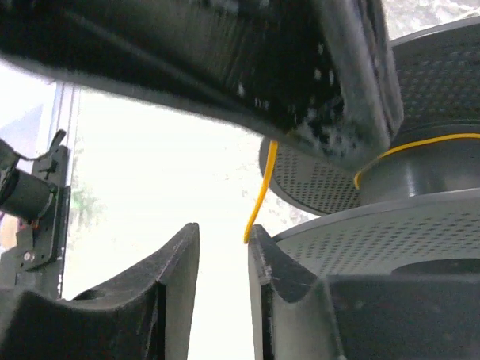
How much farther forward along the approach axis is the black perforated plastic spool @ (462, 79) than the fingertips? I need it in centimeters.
About 3.9 cm
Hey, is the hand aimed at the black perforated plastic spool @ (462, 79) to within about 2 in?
No
